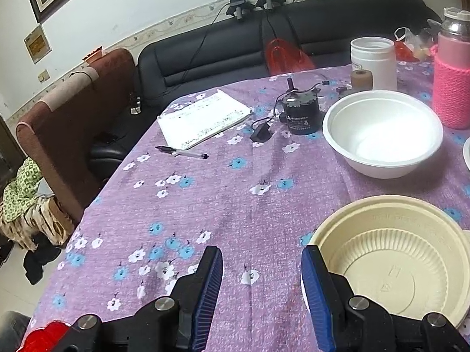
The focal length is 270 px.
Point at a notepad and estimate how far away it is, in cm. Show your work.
Location: (186, 127)
Endpoints: (164, 136), (239, 102)
Size in the image = sqrt((239 - 164)^2 + (136 - 102)^2) = 82 px
True size: about 17.1 cm
Depth = focal length * true size / size in the image = 270 * 17.1 / 82 = 56.3 cm
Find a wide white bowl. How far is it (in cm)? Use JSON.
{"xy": [383, 133], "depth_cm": 33.4}
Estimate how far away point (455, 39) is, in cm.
24.6
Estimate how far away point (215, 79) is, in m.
1.35
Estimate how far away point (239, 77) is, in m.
1.30
